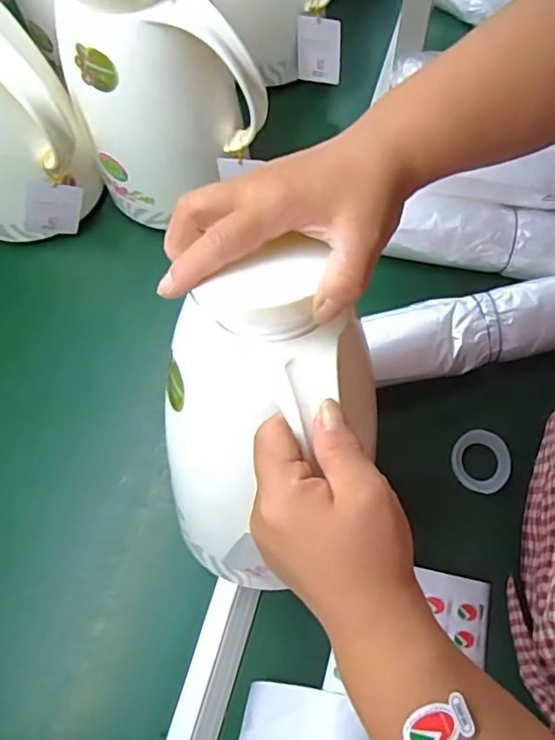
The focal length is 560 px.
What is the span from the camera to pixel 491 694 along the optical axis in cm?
25.5

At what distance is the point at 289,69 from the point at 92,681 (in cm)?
68.1

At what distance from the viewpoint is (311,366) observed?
0.295 meters

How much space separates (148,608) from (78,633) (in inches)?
2.32

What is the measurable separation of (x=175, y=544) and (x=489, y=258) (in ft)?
1.418

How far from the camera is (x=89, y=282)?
0.636 metres

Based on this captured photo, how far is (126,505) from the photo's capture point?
1.811 ft

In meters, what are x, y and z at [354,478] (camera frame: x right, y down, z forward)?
(0.038, 0.050, 0.255)

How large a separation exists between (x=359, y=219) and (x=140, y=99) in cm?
34.0

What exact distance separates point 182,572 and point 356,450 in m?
0.333

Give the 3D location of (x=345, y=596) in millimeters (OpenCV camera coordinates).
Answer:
(34, 102, 251)

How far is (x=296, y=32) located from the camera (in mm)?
656

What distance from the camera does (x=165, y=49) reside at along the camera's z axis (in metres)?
0.503

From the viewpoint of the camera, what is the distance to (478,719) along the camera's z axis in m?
0.236

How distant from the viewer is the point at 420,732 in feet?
0.765

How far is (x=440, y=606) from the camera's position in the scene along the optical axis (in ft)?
1.559

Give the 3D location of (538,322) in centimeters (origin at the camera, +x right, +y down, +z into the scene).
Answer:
(26.7, -4.8, 53.1)
